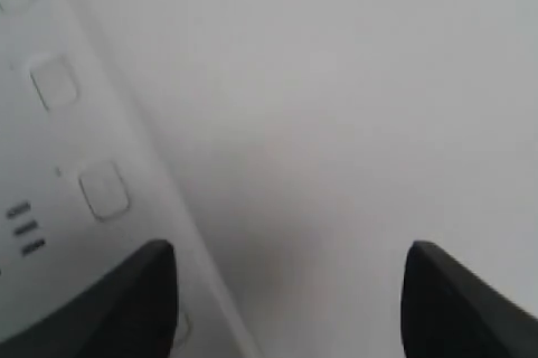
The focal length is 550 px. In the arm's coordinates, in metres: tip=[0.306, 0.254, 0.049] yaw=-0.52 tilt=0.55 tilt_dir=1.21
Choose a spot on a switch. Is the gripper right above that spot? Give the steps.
Switch: at (105, 190)
Where the gripper would land: (299, 294)
Offset right in the image ≈ -0.056 m
Offset up in the image ≈ 0.030 m
Image right, in the arm's axes = (cos(yaw), sin(yaw)) = (cos(-0.52), sin(-0.52)) = (0.868, -0.497)
Image up, in the arm's axes = (-sin(yaw), cos(yaw)) = (0.497, 0.868)
Move = offset right × image right + offset up × image up = -0.056 × (0.868, -0.497) + 0.030 × (0.497, 0.868) = (-0.034, 0.054) m
New position = tip + move = (0.306, 0.254) + (-0.034, 0.054) = (0.272, 0.308) m
Distance to move = √((-0.034)² + 0.054²) = 0.064 m
Lined up (within 0.02 m)? 0.064 ≥ 0.02, so no
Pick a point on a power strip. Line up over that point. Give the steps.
Power strip: at (3, 167)
Where the gripper would land: (299, 294)
Offset right in the image ≈ -0.088 m
Offset up in the image ≈ 0.037 m
Image right, in the arm's axes = (cos(yaw), sin(yaw)) = (cos(-0.52), sin(-0.52)) = (0.868, -0.497)
Image up, in the arm's axes = (-sin(yaw), cos(yaw)) = (0.497, 0.868)
Move = offset right × image right + offset up × image up = -0.088 × (0.868, -0.497) + 0.037 × (0.497, 0.868) = (-0.058, 0.076) m
New position = tip + move = (0.306, 0.254) + (-0.058, 0.076) = (0.248, 0.330) m
Distance to move = √((-0.058)² + 0.076²) = 0.096 m
Already lined up (within 0.02 m)? 0.096 ≥ 0.02, so no
